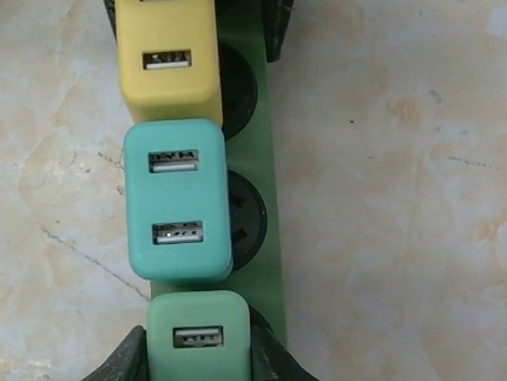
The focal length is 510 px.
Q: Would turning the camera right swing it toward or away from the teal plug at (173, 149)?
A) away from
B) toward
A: A) away from
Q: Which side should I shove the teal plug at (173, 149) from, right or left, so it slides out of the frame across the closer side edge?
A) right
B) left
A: A) right
